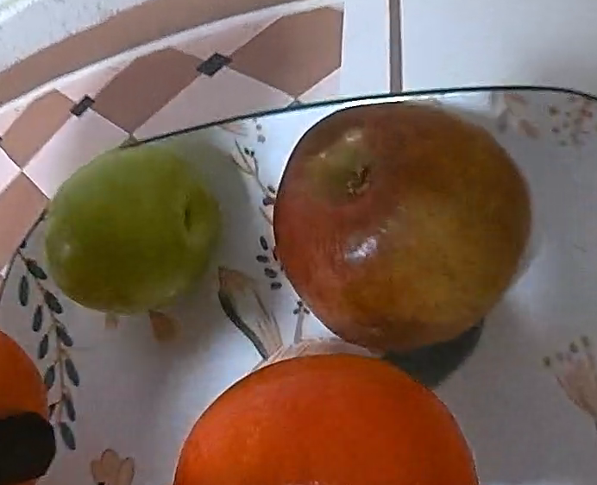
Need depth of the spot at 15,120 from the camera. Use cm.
Around 29.7 cm.
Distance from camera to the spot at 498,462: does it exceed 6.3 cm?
Yes.
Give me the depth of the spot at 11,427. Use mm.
Around 121 mm.
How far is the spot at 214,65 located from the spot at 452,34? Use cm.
Around 10.6 cm.
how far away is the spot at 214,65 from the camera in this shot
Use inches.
Around 9.4 in.
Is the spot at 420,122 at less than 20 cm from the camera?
Yes.
